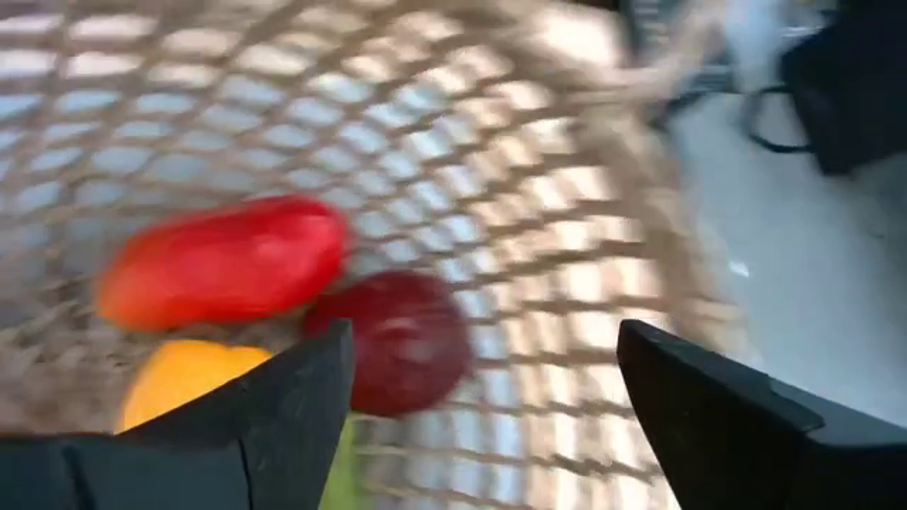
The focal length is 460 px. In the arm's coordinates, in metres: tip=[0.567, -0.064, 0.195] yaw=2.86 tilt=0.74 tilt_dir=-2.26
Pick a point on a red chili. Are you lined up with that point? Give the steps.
Red chili: pixel (227, 262)
Spot straight below the gripper: (384, 368)
Error right in the picture: about -0.075 m
Error up in the picture: about 0.045 m
Picture right, in the arm's axes = (cos(yaw), sin(yaw)) = (cos(2.86), sin(2.86)) = (-0.961, 0.278)
Picture up, in the arm's axes = (-sin(yaw), cos(yaw)) = (-0.278, -0.961)
Move = error right * picture right + error up * picture up = -0.075 * (-0.961, 0.278) + 0.045 * (-0.278, -0.961) = (0.060, -0.064) m
Goal = tip + move = (0.567, -0.064) + (0.060, -0.064) = (0.627, -0.128) m
Distance to move = sqrt(0.060^2 + (-0.064)^2) = 0.088 m
Lined up (within 0.02 m)? 0.088 >= 0.02, so no
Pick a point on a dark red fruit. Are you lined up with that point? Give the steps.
Dark red fruit: pixel (404, 340)
Spot straight below the gripper: (384, 368)
Error right in the picture: about 0.008 m
Error up in the picture: about 0.014 m
Picture right, in the arm's axes = (cos(yaw), sin(yaw)) = (cos(2.86), sin(2.86)) = (-0.961, 0.278)
Picture up, in the arm's axes = (-sin(yaw), cos(yaw)) = (-0.278, -0.961)
Move = error right * picture right + error up * picture up = 0.008 * (-0.961, 0.278) + 0.014 * (-0.278, -0.961) = (-0.012, -0.011) m
Goal = tip + move = (0.567, -0.064) + (-0.012, -0.011) = (0.555, -0.075) m
Distance to move = sqrt((-0.012)^2 + (-0.011)^2) = 0.016 m
Lined up (within 0.02 m)? 0.016 < 0.02, so yes
